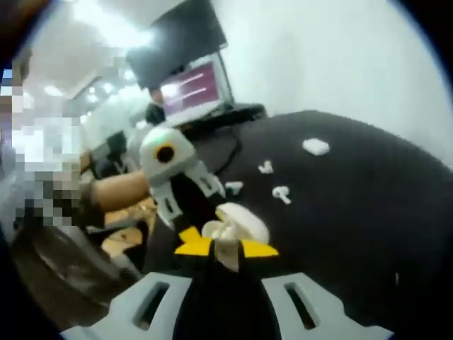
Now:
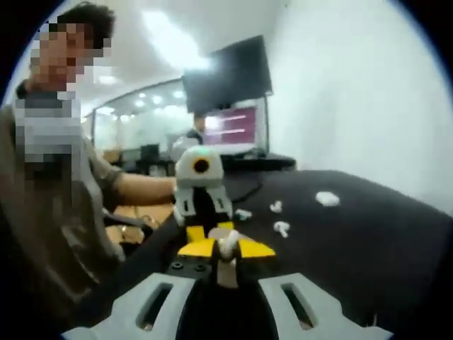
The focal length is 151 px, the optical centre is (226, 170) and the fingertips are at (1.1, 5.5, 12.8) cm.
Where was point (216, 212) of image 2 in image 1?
[206, 196]
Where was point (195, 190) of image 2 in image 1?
[172, 183]
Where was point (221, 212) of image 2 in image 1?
[211, 194]
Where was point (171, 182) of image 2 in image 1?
[144, 177]
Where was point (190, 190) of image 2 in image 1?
[167, 185]
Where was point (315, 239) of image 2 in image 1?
[320, 199]
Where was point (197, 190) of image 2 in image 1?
[175, 179]
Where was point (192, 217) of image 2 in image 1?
[179, 218]
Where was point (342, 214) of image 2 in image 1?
[338, 161]
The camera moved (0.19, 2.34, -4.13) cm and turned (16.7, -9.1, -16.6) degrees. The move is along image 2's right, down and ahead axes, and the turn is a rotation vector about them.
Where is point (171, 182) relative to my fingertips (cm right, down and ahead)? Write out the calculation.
Same point in image 1: (144, 177)
Lens distortion: too large to triangulate
Depth by eye ≈ 34.1 cm
Right of the camera ≈ -13.1 cm
Down from the camera ≈ 2.7 cm
Offset = (right, down, depth) - fingertips = (-13.1, 2.7, 34.1) - (1.1, 5.5, 12.8) = (-14.2, -2.8, 21.3) cm
Is that point where the fingertips would close? no
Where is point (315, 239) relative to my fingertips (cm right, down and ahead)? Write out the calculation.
Same point in image 1: (320, 199)
Lens distortion: too large to triangulate
Depth by eye ≈ 17.3 cm
Right of the camera ≈ 12.7 cm
Down from the camera ≈ 9.8 cm
Offset = (right, down, depth) - fingertips = (12.7, 9.8, 17.3) - (1.1, 5.5, 12.8) = (11.6, 4.3, 4.5) cm
Is that point where the fingertips would close? no
